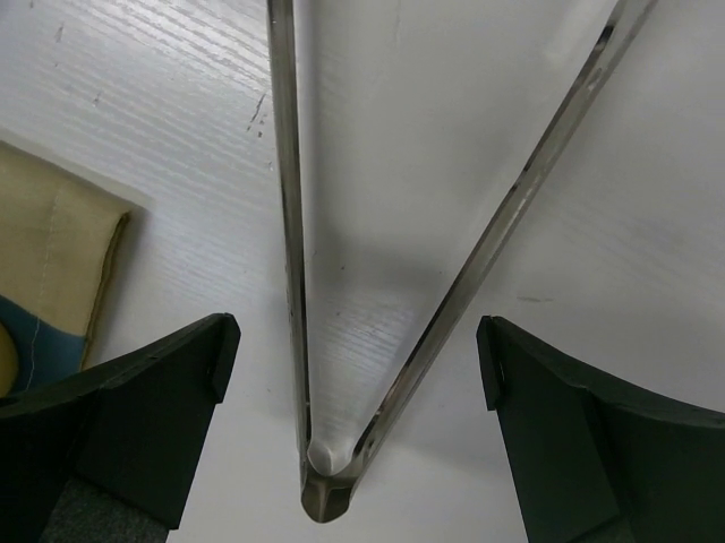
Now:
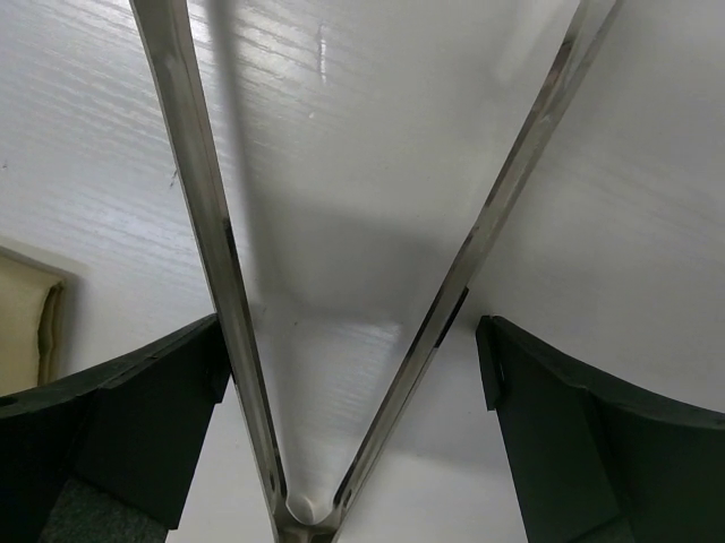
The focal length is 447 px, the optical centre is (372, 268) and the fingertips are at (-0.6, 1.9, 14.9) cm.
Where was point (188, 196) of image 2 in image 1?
[278, 138]
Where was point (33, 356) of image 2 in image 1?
[96, 279]
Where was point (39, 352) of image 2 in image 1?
[101, 276]
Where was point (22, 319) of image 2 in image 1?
[94, 240]
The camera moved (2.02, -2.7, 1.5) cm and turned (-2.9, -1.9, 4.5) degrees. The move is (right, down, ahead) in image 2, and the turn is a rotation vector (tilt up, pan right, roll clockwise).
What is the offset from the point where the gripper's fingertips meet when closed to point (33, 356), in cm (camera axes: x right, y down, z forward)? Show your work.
Match in image 1: (96, 279)
Lens distortion: small
With the camera's turn undone = (96, 279) rotated by (2.9, 1.9, -4.5) degrees = (117, 277)
Shift in x = 117 - 33 = 84 px
Pixels from centre = 117 - 372 = -255 px
Depth = (focal length · move right - pixels from centre · move ahead) / shift = (447 · 2.02 - (-255) · 1.5) / 84 = (902.94 - (-382.5)) / 84 = 1285.44 / 84 = 15.3 cm
Right of the camera ≈ -11.8 cm
Down from the camera ≈ 3.1 cm
From the fingertips = (right, down, depth) - fingertips = (-11.8, 3.1, 15.3) - (-0.6, 1.9, 14.9) = (-11.2, 1.2, 0.4) cm
Between the fingers? no
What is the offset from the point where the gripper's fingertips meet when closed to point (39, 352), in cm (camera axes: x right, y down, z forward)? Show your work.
Match in image 1: (101, 276)
Lens distortion: small
With the camera's turn undone = (101, 276) rotated by (2.9, 1.9, -4.5) degrees = (122, 274)
Shift in x = 122 - 39 = 83 px
Pixels from centre = 122 - 372 = -250 px
Depth = (focal length · move right - pixels from centre · move ahead) / shift = (447 · 2.02 - (-250) · 1.5) / 83 = (902.94 - (-375)) / 83 = 1277.94 / 83 = 15.4 cm
Right of the camera ≈ -11.7 cm
Down from the camera ≈ 3.0 cm
From the fingertips = (right, down, depth) - fingertips = (-11.7, 3.0, 15.4) - (-0.6, 1.9, 14.9) = (-11.1, 1.1, 0.5) cm
Between the fingers? no
